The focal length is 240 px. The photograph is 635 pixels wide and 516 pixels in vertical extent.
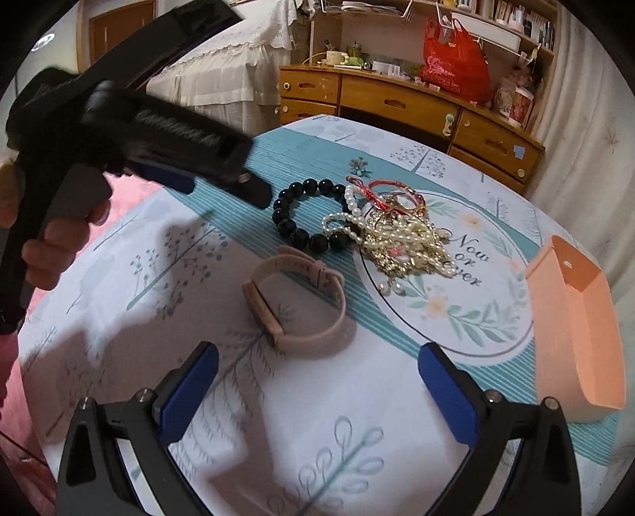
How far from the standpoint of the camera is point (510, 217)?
0.249 meters

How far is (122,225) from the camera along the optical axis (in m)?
0.205

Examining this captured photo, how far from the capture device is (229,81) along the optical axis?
2.962 feet

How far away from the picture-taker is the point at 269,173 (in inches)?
10.27

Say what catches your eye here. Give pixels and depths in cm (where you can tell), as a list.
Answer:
- pink watch [298,305]: 15.8 cm
- peach tray [575,337]

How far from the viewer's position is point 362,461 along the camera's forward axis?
0.099 metres

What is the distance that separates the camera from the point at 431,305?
16.2cm

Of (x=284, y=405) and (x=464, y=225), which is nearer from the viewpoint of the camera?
(x=284, y=405)

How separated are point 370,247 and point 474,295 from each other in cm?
9.7

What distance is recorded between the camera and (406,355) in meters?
0.139

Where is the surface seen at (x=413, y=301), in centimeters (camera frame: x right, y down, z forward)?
(6.8, 2.0, 16.4)

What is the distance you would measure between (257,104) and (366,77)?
0.589 m

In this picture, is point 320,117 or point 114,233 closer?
point 114,233

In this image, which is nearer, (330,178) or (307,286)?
(307,286)

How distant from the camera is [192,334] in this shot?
140 millimetres

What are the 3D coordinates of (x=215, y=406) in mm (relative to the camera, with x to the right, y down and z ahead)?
(-58, 76, 114)

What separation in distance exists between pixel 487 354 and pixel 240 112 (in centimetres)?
136.3

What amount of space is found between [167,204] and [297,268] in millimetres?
180
